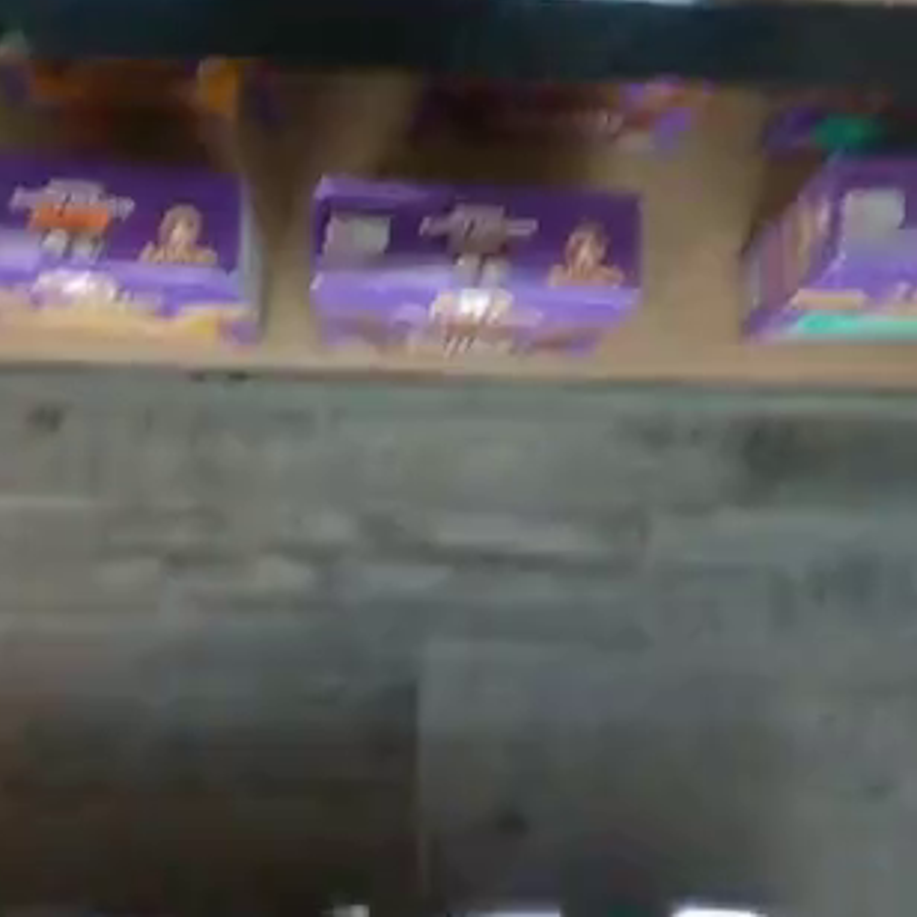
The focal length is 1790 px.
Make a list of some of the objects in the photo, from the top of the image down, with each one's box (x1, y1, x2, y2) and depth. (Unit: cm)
1. purple snack box: [417, 77, 706, 152]; 92.2 cm
2. purple snack box: [313, 179, 640, 354]; 76.5 cm

